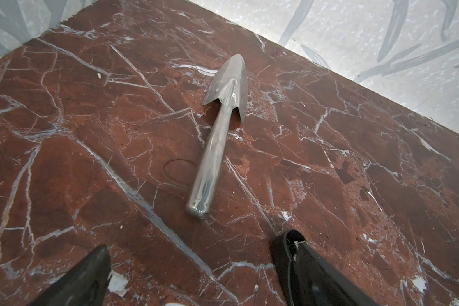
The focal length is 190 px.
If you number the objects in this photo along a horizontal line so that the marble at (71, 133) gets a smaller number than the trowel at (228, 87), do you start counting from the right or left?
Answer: left
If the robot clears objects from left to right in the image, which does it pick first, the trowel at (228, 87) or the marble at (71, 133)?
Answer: the marble
